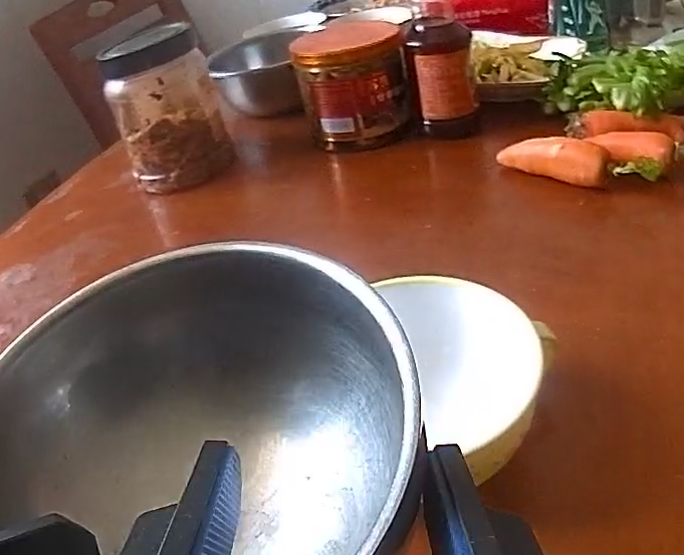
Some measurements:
Which one is deeper in the image, the spot at (299, 289) or the spot at (72, 118)?
A: the spot at (72, 118) B: the spot at (299, 289)
A
Report the depth value at the spot at (278, 130).
A: 62cm B: 30cm C: 125cm D: 254cm
A
the depth at the spot at (257, 406)?
A: 7cm B: 16cm C: 75cm D: 35cm
B
How far are the spot at (268, 393) and the spot at (299, 289) from each other?
3cm
